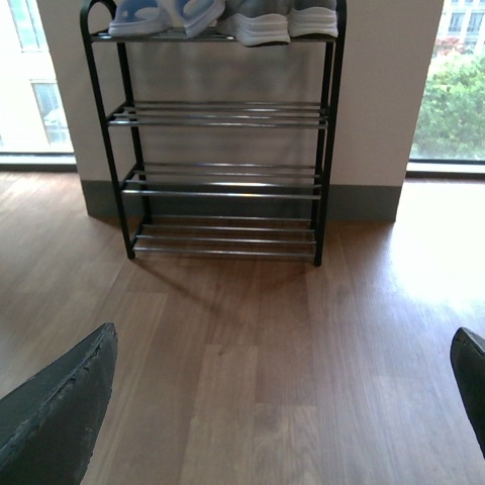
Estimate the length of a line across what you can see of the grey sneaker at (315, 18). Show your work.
Physical span: about 8.4 cm
Endpoints: (288, 18), (336, 18)
Span in pixels = 336 - 288 = 48 px
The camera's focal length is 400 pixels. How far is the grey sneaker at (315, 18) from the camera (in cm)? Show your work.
Depth = focal length * physical span / span in pixels = 400 * 8.4 / 48 = 70.0 cm
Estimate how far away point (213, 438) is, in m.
0.627
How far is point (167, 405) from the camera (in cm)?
67.5
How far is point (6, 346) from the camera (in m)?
0.780
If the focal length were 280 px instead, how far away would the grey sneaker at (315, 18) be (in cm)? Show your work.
Depth = focal length * physical span / span in pixels = 280 * 8.4 / 48 = 49.0 cm
